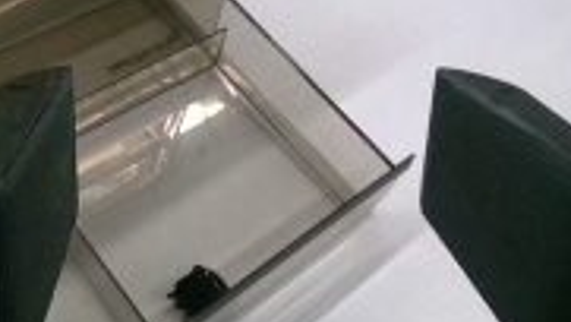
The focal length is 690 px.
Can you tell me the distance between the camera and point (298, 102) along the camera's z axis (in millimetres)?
199

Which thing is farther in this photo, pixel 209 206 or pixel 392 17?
pixel 392 17

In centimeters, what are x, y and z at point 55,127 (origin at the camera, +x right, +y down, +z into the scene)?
(-3.3, -0.5, 9.4)

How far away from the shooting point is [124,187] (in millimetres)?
187

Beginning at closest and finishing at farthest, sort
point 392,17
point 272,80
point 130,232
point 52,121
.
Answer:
point 52,121, point 130,232, point 272,80, point 392,17

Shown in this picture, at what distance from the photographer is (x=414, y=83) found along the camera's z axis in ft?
0.791

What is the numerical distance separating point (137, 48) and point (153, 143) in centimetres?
3.6

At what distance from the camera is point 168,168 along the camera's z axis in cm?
19.5

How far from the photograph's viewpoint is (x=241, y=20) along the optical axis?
19.8cm

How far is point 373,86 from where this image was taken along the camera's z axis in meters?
0.236

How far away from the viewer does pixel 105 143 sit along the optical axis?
193 millimetres

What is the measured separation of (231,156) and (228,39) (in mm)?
36

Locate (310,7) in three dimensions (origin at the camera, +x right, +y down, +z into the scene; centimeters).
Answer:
(0.9, -5.6, 24.9)

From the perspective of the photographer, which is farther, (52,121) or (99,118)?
(99,118)

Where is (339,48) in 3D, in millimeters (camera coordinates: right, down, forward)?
(18, -39, 241)

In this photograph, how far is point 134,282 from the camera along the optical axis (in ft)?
0.570

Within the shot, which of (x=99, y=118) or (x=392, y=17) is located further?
(x=392, y=17)

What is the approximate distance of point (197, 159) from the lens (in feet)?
0.654

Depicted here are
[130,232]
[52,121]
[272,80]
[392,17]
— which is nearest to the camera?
[52,121]

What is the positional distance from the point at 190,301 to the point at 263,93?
0.070 meters

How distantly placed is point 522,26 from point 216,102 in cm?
13.2

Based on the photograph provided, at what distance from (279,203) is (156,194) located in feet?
0.117
